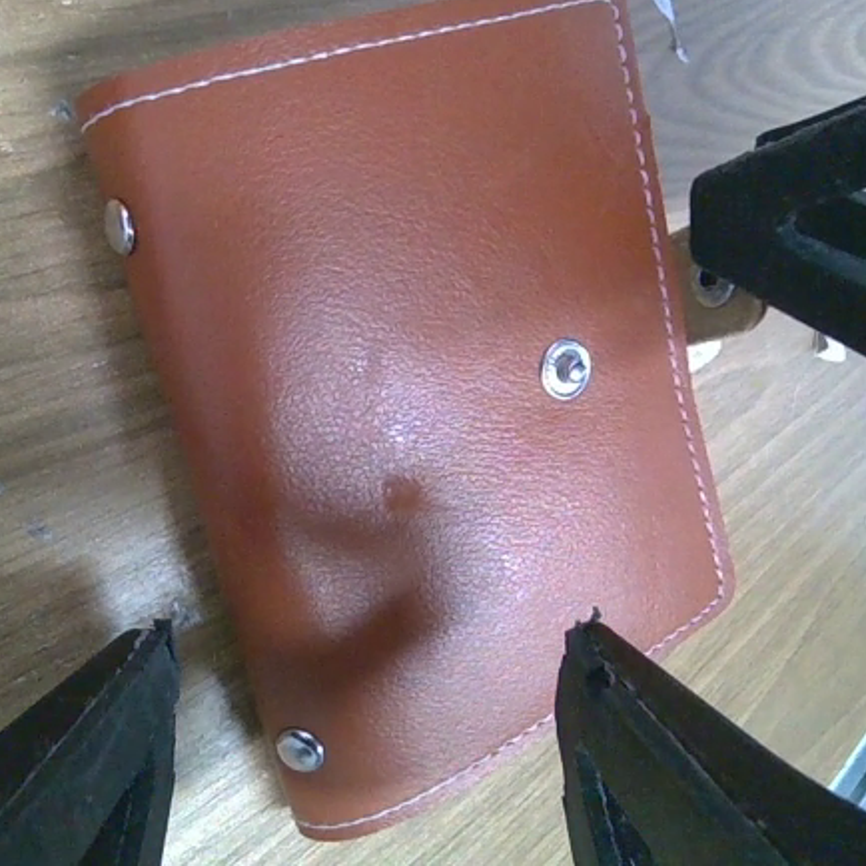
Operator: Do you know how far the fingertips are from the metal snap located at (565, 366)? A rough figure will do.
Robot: 0.05 m
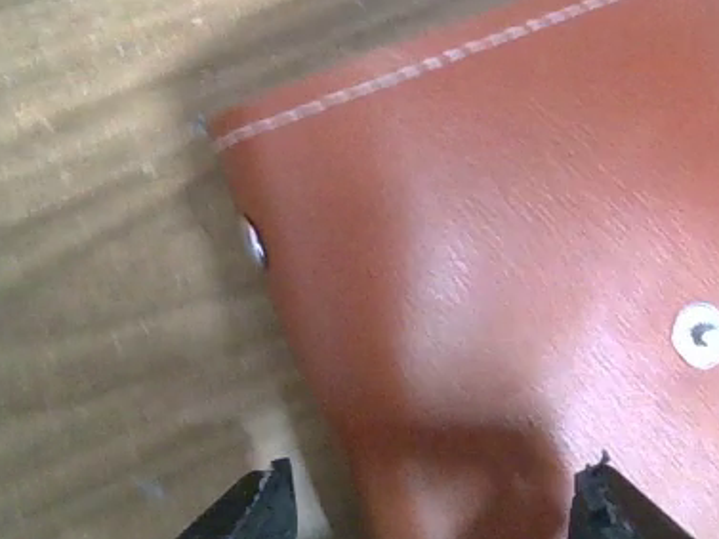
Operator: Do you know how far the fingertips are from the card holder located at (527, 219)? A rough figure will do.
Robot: 0.04 m
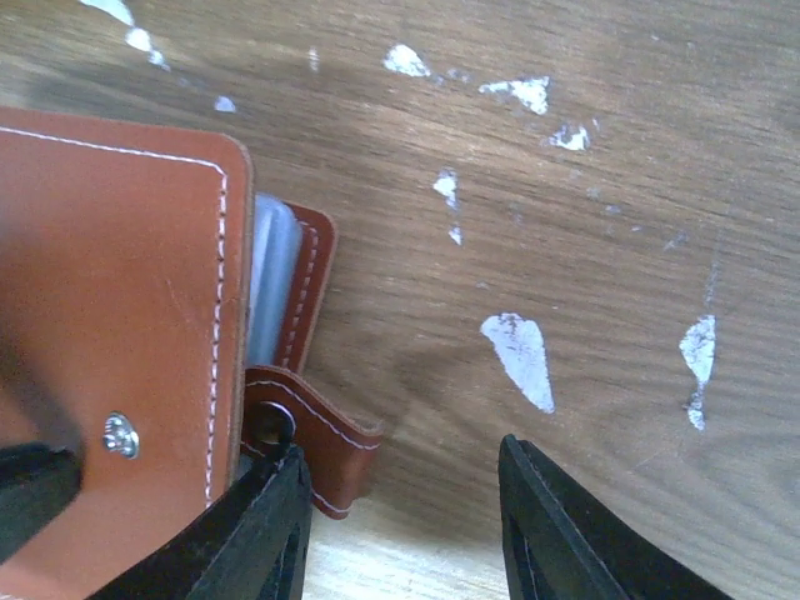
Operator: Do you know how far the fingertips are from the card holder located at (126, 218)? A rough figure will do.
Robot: 0.07 m
